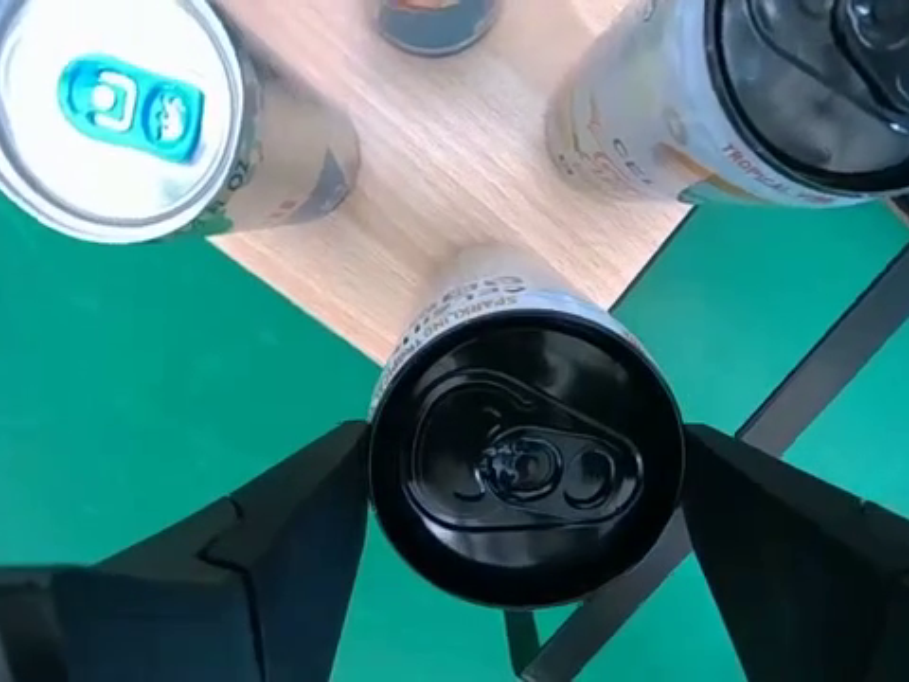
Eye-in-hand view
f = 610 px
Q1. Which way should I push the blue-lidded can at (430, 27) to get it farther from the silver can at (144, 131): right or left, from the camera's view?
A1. right

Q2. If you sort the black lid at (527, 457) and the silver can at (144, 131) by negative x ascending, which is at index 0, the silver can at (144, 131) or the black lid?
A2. the black lid

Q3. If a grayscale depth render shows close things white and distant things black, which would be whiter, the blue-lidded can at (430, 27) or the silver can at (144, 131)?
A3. the silver can

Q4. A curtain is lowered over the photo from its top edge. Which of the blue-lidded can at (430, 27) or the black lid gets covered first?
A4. the blue-lidded can

